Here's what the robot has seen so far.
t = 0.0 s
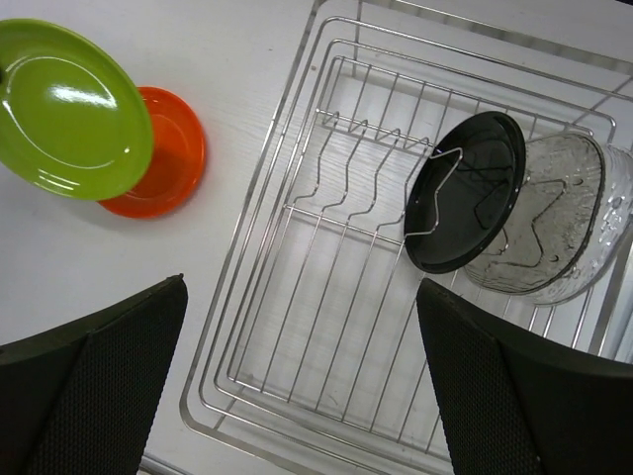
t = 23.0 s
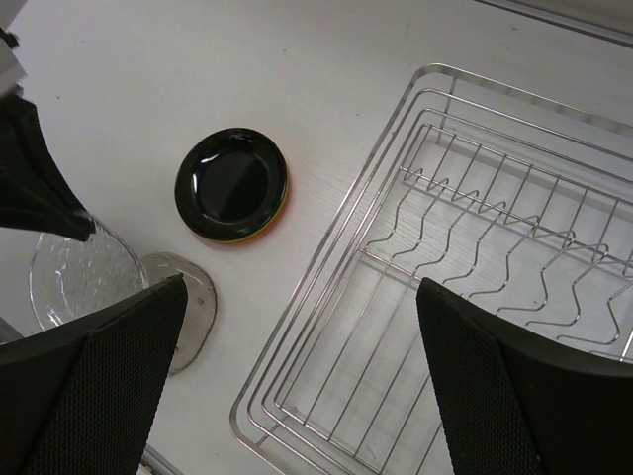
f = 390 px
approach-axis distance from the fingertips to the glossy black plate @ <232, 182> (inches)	11.6
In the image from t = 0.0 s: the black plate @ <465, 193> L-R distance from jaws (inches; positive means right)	+5.2
